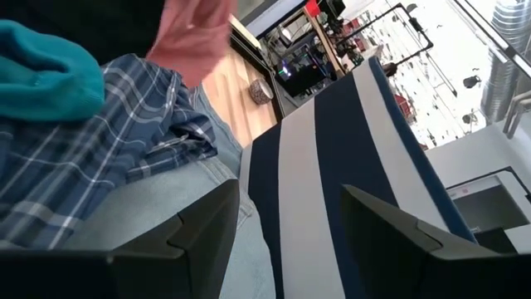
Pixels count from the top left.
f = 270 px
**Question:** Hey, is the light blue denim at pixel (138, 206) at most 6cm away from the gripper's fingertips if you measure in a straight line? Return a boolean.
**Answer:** false

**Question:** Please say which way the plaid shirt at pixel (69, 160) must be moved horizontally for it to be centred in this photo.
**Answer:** right

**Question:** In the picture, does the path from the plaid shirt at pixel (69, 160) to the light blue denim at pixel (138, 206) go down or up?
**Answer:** down

